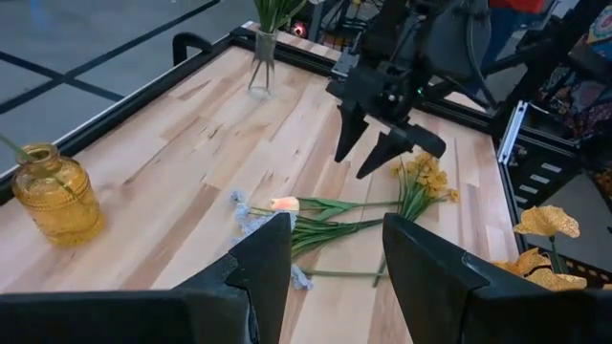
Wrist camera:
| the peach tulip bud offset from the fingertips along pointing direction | 33.9 cm |
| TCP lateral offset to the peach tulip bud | left by 4.3 cm |
